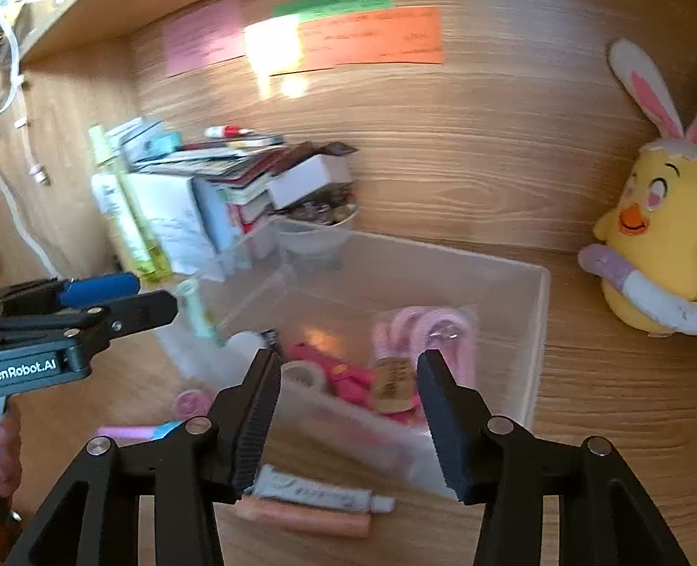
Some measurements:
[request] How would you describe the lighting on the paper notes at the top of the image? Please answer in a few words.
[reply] Uneven, with a bright patch of light
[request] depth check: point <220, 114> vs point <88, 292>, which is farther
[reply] point <220, 114>
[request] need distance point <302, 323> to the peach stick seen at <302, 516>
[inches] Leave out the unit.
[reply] 7.2
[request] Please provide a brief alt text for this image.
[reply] Robot gripper facing a plastic bin on a cluttered desk
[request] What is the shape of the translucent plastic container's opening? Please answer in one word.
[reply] Rectangular
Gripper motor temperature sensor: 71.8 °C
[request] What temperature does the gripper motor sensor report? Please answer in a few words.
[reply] 71.8 °C
